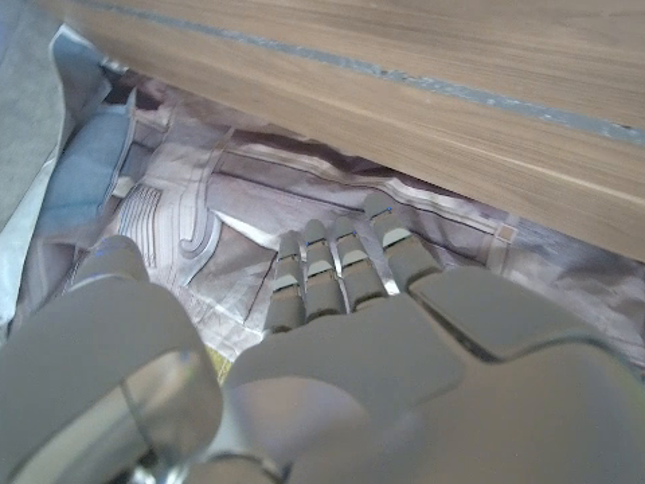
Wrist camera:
Point (63, 258) farther than point (257, 218) by (cm)?
Answer:
approx. 16 cm
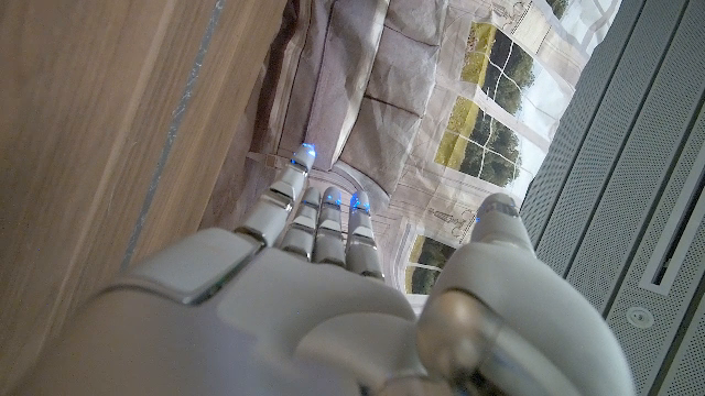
Point (577, 98) farther than point (72, 133) by (cm)?
Answer:
approx. 128 cm
